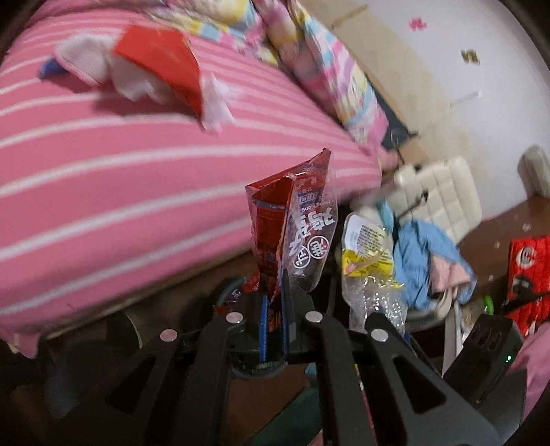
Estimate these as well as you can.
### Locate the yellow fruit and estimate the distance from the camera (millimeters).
no yellow fruit in this image

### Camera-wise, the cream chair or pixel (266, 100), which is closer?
pixel (266, 100)

